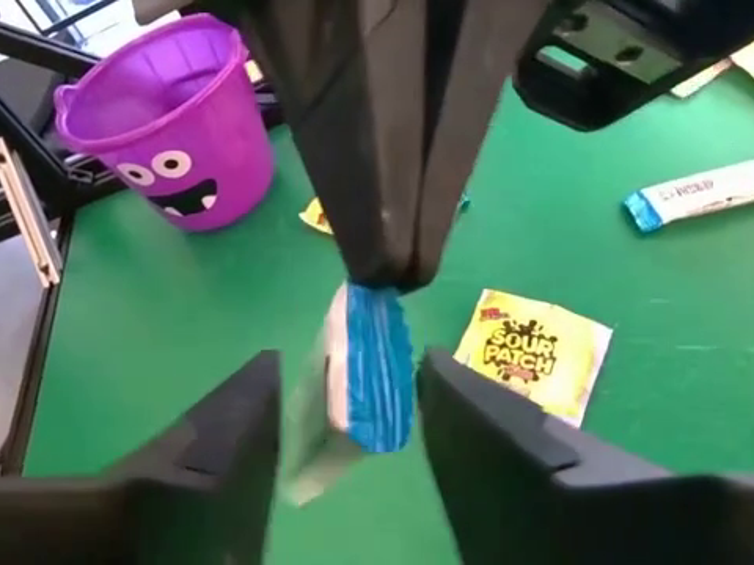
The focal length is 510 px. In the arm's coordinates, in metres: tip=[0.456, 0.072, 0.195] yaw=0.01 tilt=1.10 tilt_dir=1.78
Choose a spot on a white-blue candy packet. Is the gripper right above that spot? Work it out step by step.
White-blue candy packet: at (376, 363)
Going straight down, the gripper lands at: (355, 368)
Error right in the image: about 0.009 m
Error up in the image: about -0.011 m
Image right, in the arm's axes = (cos(yaw), sin(yaw)) = (cos(0.01), sin(0.01)) = (1.000, 0.010)
Image up, in the arm's axes = (-sin(yaw), cos(yaw)) = (-0.010, 1.000)
Move = error right * image right + error up * image up = 0.009 * (1.000, 0.010) + (-0.011) * (-0.010, 1.000) = (0.009, -0.011) m
Goal = tip + move = (0.456, 0.072) + (0.009, -0.011) = (0.465, 0.061) m
Distance to move = sqrt(0.009^2 + (-0.011)^2) = 0.014 m
Lined up (within 0.02 m)? 0.014 < 0.02, so yes
